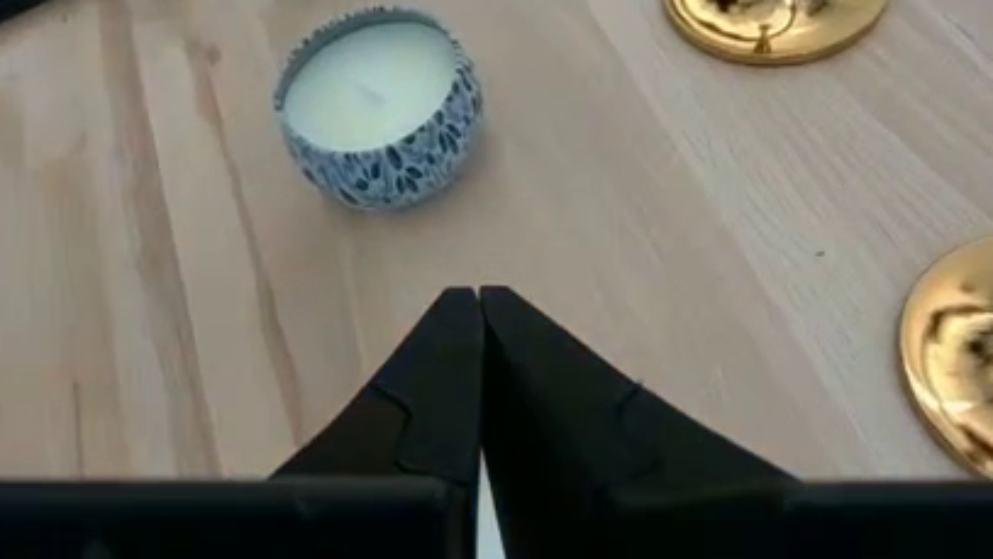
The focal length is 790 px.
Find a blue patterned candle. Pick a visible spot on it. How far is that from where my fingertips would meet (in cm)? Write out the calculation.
Where the fingertips would meet: pixel (474, 319), depth: about 10.9 cm
Blue patterned candle: pixel (379, 103), depth: about 23.4 cm
Ahead = object depth - fingertip depth = 23.4 - 10.9 = 12.5 cm
Right of the fingertips: about -1.6 cm
Down from the fingertips: about -4.2 cm
Total distance = sqrt(ahead^2 + right^2 + down^2) = sqrt(12.5^2 + (-1.6)^2 + (-4.2)^2) = 13.3 cm
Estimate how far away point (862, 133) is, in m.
0.219
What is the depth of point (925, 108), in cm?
21.8
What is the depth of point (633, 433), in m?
0.065
